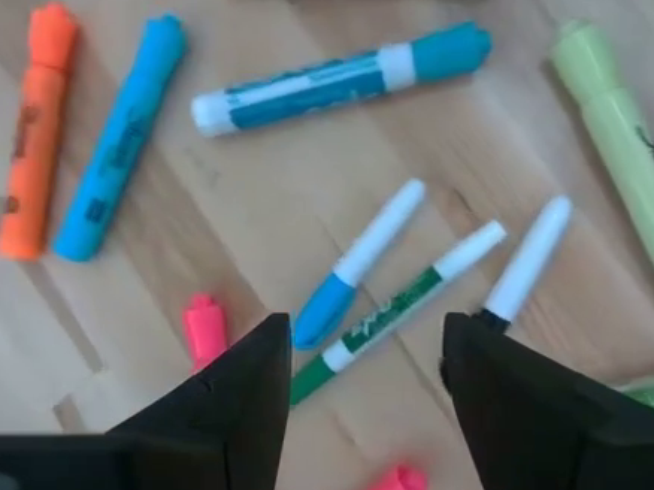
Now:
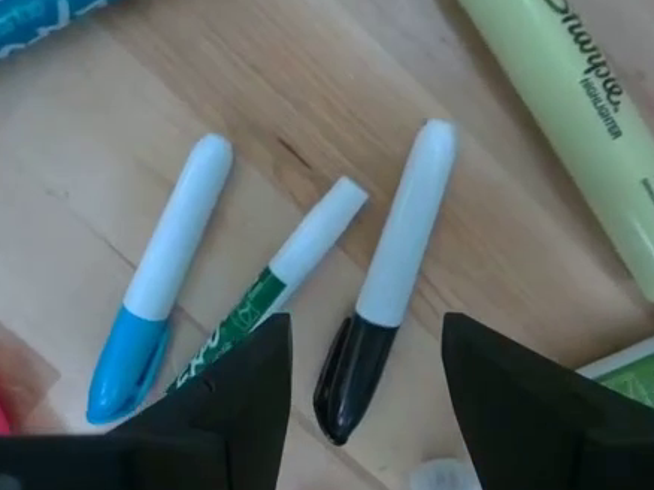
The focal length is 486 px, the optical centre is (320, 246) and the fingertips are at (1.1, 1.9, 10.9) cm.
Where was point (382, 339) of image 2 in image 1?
[499, 328]
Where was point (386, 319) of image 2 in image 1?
[505, 316]
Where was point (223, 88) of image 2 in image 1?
[427, 154]
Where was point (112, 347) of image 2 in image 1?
[315, 300]
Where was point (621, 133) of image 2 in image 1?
out of view
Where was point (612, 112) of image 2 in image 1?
out of view
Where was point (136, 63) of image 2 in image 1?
[378, 131]
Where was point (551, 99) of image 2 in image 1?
[637, 194]
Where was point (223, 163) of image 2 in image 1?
[419, 198]
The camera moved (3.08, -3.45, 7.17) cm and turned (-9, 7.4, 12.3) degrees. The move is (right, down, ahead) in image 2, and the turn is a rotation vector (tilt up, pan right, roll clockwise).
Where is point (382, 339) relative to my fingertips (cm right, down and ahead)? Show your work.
Same point in image 1: (499, 328)
Lens distortion: small
Corrected for the turn = (499, 328) rotated by (9, -7.4, -12.3) degrees = (434, 218)
Disparity in y = 218 - 339 = -121 px
Pixels from centre = 218 - 246 = -28 px
Depth = (focal length · move down - pixels from centre · move ahead) / disparity = (486 · (-3.45) - (-28) · 7.17) / (-121) = (-1676.7 - (-200.76)) / (-121) = -1475.94 / (-121) = 12.2 cm
Right of the camera = (x - centre x) · depth / focal length = (382 - 320) · 12.2 / 486 = 1.6 cm
Down from the camera = (y - centre y) · depth / focal length = (339 - 246) · 12.2 / 486 = 2.3 cm
Offset = (right, down, depth) - fingertips = (1.6, 2.3, 12.2) - (1.1, 1.9, 10.9) = (0.5, 0.4, 1.3) cm
Between the fingers? maybe
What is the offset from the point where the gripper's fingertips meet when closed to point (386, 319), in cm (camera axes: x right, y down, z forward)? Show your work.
Same point in image 1: (505, 316)
Lens distortion: small
Corrected for the turn = (505, 316) rotated by (9, -7.4, -12.3) degrees = (438, 206)
Disparity in y = 206 - 319 = -113 px
Pixels from centre = 206 - 246 = -40 px
Depth = (focal length · move down - pixels from centre · move ahead) / disparity = (486 · (-3.45) - (-40) · 7.17) / (-113) = (-1676.7 - (-286.8)) / (-113) = -1389.9 / (-113) = 12.3 cm
Right of the camera = (x - centre x) · depth / focal length = (386 - 320) · 12.3 / 486 = 1.7 cm
Down from the camera = (y - centre y) · depth / focal length = (319 - 246) · 12.3 / 486 = 1.8 cm
Offset = (right, down, depth) - fingertips = (1.7, 1.8, 12.3) - (1.1, 1.9, 10.9) = (0.6, -0.1, 1.4) cm
Between the fingers? maybe
